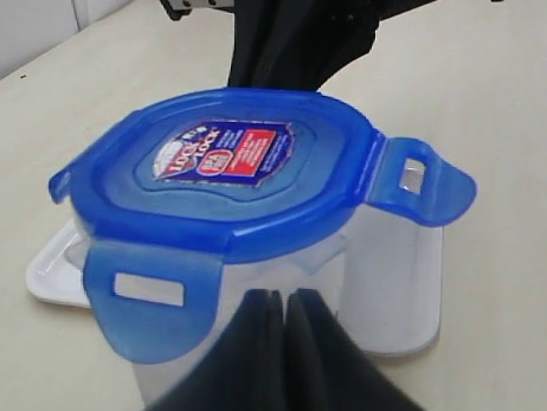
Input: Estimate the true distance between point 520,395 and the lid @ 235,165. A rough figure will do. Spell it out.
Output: Two hundred sixteen millimetres.
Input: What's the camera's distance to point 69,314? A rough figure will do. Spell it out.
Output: Three hundred sixty millimetres.
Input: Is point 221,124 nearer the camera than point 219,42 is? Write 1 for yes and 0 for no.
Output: 1
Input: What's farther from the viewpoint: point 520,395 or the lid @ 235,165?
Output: Point 520,395.
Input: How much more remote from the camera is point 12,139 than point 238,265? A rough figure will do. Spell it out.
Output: Four hundred six millimetres.
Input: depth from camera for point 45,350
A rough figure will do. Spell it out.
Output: Three hundred thirty-nine millimetres.
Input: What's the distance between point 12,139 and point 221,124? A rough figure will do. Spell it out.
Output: Four hundred thirty-one millimetres.
